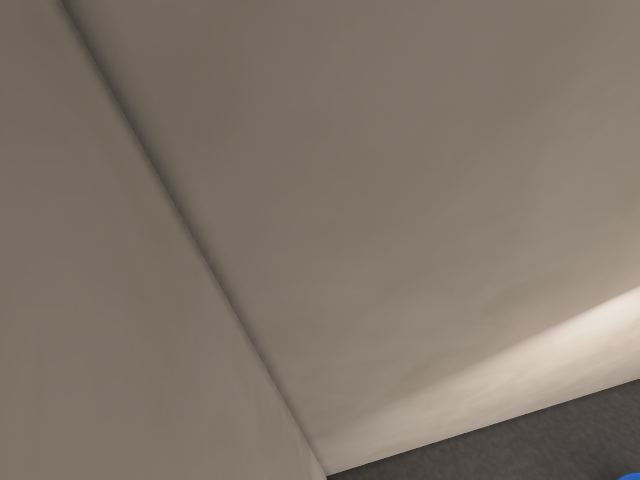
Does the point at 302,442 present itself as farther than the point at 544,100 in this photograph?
Yes

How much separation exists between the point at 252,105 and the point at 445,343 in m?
1.101

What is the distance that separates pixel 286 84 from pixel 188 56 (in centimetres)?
12.6

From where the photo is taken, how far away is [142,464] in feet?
0.992

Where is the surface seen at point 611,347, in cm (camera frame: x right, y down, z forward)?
(150.7, 55.6, 185.3)

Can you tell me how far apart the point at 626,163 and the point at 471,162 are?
406 mm

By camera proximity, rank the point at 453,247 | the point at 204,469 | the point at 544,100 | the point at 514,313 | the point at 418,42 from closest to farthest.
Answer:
the point at 204,469 → the point at 418,42 → the point at 544,100 → the point at 453,247 → the point at 514,313

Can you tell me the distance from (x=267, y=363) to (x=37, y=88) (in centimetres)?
91.4

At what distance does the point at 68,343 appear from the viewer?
0.250m

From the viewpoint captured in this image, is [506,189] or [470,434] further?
[470,434]

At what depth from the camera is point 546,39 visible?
0.531m

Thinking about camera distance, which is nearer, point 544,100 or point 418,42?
point 418,42

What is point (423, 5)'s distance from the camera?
0.457 meters

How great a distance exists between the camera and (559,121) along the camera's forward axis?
0.653 metres

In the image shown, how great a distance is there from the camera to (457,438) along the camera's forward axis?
8.325ft

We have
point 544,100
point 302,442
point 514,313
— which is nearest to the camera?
point 544,100

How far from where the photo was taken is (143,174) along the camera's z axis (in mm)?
478

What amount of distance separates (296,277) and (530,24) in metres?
0.598

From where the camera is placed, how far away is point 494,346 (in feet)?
4.665

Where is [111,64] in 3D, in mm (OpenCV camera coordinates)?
(-245, -206, 421)

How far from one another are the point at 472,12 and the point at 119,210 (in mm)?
507

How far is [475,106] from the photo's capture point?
0.586m

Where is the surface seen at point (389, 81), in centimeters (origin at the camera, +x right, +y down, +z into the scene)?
(10.1, -23.0, 51.9)
